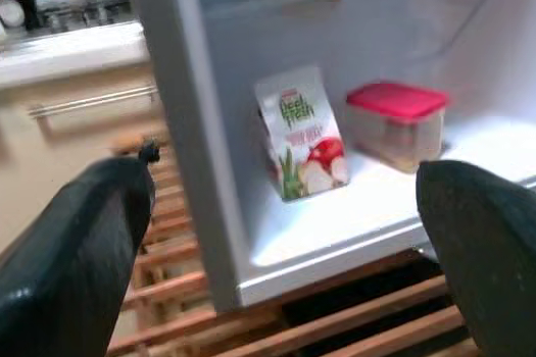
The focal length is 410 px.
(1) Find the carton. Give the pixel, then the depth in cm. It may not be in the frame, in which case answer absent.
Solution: <301, 134>, 40.4 cm
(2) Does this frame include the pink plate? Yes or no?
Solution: no
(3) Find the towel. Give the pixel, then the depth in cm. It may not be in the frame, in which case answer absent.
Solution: absent
